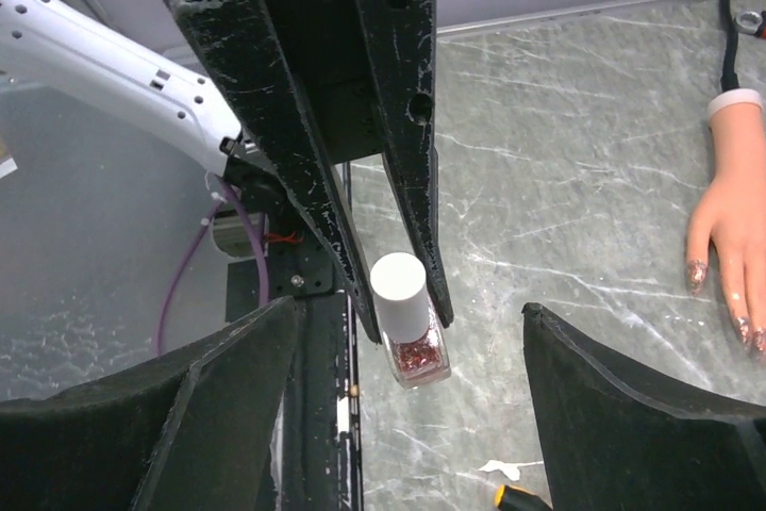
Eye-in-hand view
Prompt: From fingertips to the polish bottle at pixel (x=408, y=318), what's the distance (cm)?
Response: 1.4

